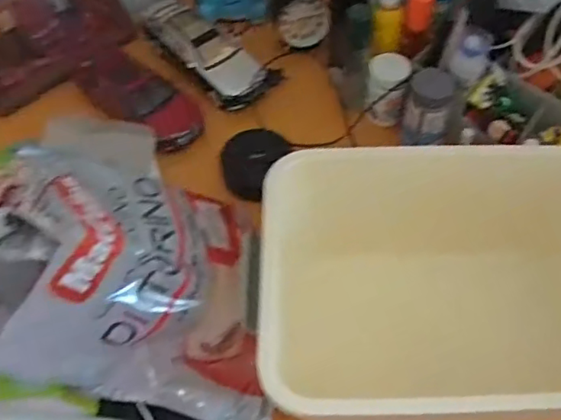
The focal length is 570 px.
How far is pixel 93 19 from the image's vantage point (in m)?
0.79

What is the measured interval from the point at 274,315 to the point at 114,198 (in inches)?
6.79

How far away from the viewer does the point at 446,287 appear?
1.944ft

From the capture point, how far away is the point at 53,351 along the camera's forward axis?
43.0cm

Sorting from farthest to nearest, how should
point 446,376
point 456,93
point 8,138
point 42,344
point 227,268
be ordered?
point 8,138, point 456,93, point 446,376, point 227,268, point 42,344

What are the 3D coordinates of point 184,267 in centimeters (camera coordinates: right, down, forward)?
(-7.8, 4.7, 47.9)

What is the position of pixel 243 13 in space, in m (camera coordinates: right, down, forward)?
(-0.052, -0.287, 0.832)

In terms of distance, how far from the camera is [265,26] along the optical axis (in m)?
0.81

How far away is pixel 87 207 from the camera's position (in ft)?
1.40

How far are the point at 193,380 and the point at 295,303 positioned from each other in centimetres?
14.1

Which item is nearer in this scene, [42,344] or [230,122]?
[42,344]

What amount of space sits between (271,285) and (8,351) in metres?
0.18

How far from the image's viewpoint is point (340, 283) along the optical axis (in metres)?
0.61

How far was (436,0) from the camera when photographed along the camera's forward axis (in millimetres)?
689

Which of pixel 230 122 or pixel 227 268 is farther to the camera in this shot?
pixel 230 122

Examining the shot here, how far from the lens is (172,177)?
0.70 meters

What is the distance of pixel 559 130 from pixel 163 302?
1.587ft

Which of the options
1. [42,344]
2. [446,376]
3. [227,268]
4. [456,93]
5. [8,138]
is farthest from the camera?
[8,138]

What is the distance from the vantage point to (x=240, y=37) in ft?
2.61

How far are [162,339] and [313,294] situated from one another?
0.18 metres

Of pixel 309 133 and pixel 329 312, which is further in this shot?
pixel 309 133

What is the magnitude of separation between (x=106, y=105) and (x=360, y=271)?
0.46 m

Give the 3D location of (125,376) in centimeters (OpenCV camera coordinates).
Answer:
(-12.7, 13.9, 49.1)
